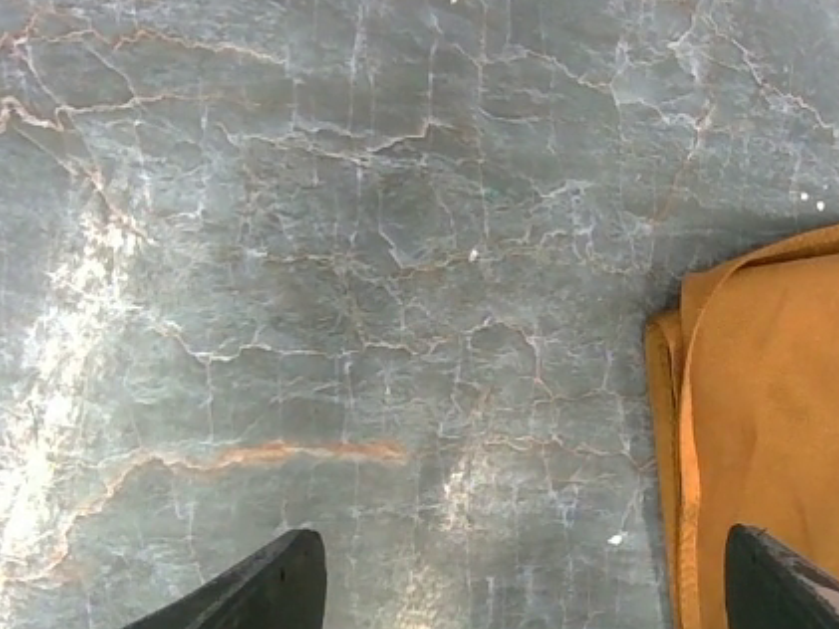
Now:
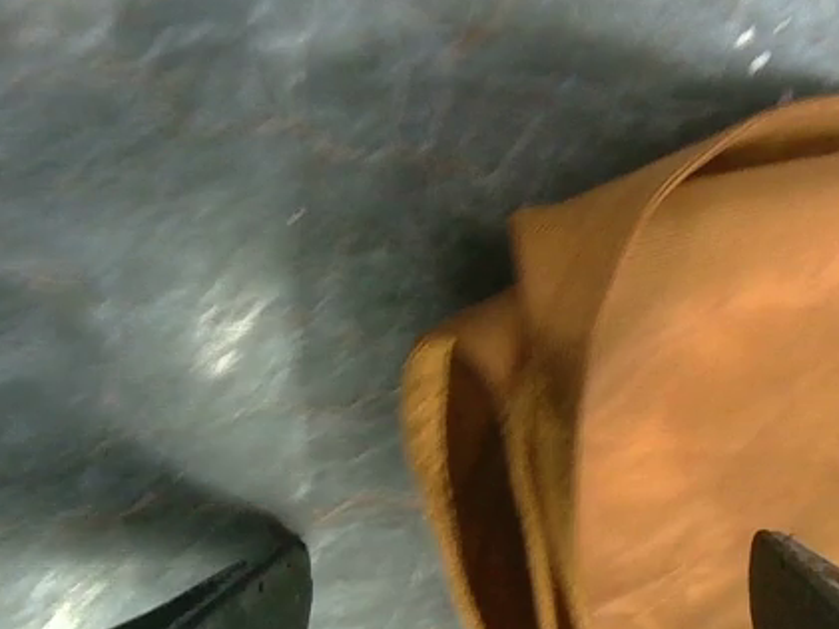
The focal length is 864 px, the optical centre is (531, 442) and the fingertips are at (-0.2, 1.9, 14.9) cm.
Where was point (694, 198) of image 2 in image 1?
[758, 277]
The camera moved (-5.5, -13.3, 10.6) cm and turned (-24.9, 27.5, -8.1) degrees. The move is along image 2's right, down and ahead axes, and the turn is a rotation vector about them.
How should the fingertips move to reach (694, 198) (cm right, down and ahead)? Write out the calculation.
Match in image 1: (758, 277)
Lens distortion: small
Corrected for the turn = (758, 277) rotated by (24.9, -27.5, 8.1) degrees = (388, -166)
Parallax in y = -166 - 198 = -364 px
Pixels from centre = -166 - 442 = -608 px
Depth = (focal length * move down - pixels from centre * move ahead) / parallax = (864 * (-13.3) - (-608) * 10.6) / (-364) = (-11491.2 - (-6444.8)) / (-364) = -5046.4 / (-364) = 13.9 cm
Right of the camera = (x - centre x) * depth / focal length = (694 - 531) * 13.9 / 864 = 2.6 cm
Down from the camera = (y - centre y) * depth / focal length = (198 - 442) * 13.9 / 864 = -3.9 cm
From the fingertips = (right, down, depth) - fingertips = (2.6, -3.9, 13.9) - (-0.2, 1.9, 14.9) = (2.8, -5.8, -1.0) cm
Between the fingers? no
